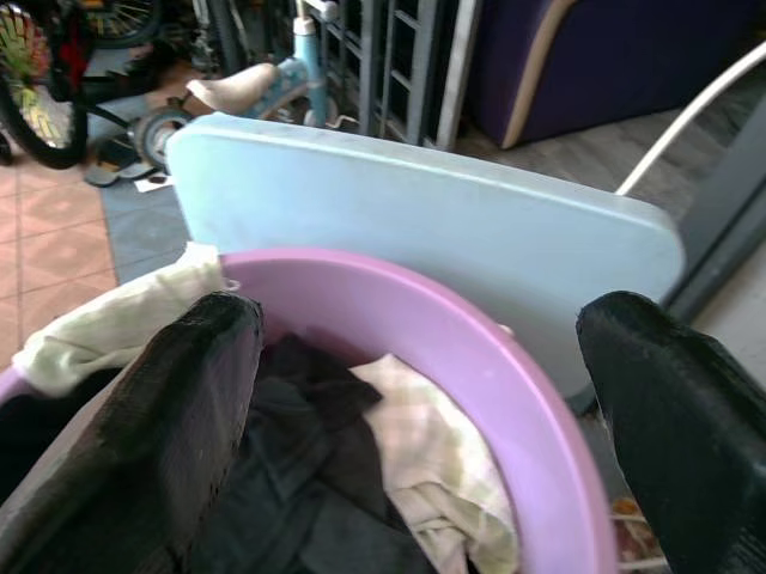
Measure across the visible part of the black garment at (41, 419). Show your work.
True span ≈ 2.9 cm
Edge pixels: (15, 397), (56, 433)
Span in the image = √((56 - 15)² + (433 - 397)²) = 55 px
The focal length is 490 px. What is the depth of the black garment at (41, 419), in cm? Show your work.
Distance = focal length × true span / span in the image = 490 × 2.9 / 55 = 25.8 cm
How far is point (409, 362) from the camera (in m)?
0.366
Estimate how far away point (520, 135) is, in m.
1.326
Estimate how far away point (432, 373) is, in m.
0.355
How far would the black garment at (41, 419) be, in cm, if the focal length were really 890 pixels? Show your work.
Distance = focal length × true span / span in the image = 890 × 2.9 / 55 = 46.9 cm
